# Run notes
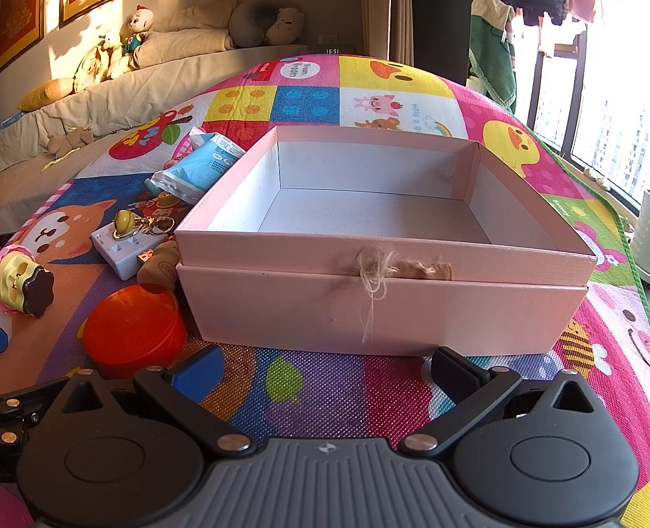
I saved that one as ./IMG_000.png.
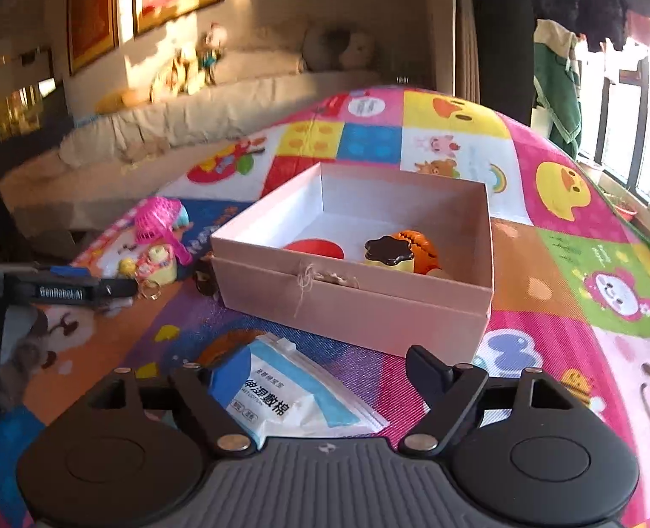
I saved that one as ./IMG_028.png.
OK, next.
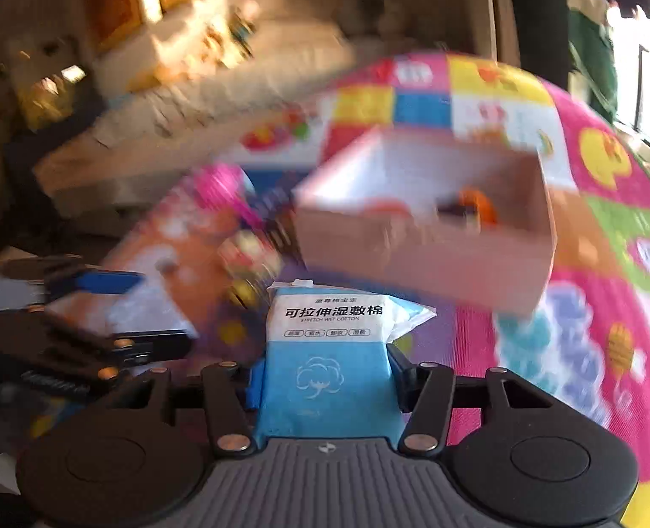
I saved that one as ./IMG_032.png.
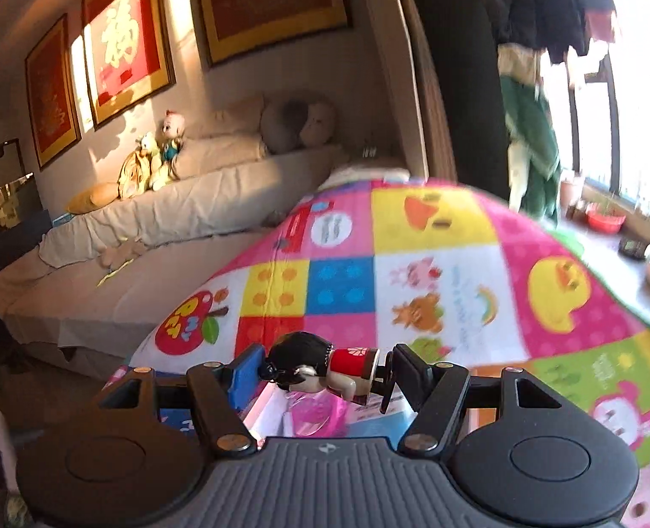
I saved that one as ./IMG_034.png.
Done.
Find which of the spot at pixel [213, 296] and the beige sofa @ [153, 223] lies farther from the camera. Probably the beige sofa @ [153, 223].
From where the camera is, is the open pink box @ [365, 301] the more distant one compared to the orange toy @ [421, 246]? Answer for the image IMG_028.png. nope
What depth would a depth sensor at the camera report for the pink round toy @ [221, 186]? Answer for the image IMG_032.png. Looks like 15.6in.
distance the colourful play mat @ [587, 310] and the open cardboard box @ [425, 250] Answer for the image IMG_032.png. Roughly 6.1in in a straight line.
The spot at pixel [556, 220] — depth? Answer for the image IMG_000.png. That's 5.2in.
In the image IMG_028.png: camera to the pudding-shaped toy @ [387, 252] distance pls About 9.3in.
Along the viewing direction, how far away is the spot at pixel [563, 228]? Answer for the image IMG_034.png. Maybe 70.4in.
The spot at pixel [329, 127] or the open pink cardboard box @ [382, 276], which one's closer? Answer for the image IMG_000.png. It's the open pink cardboard box @ [382, 276].
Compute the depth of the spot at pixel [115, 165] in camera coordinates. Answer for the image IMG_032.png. It's about 50.8in away.
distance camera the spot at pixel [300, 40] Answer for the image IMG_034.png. Its depth is about 44.4in.
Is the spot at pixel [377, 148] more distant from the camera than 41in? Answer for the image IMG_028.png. nope
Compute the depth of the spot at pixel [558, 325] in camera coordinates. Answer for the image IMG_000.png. The spot at pixel [558, 325] sits about 4.7in away.
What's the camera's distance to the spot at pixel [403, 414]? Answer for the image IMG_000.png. The depth is 5.0in.
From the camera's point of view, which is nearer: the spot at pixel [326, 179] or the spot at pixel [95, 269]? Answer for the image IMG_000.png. The spot at pixel [95, 269] sits closer.
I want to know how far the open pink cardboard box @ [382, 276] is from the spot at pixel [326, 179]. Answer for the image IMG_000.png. ~8.4in
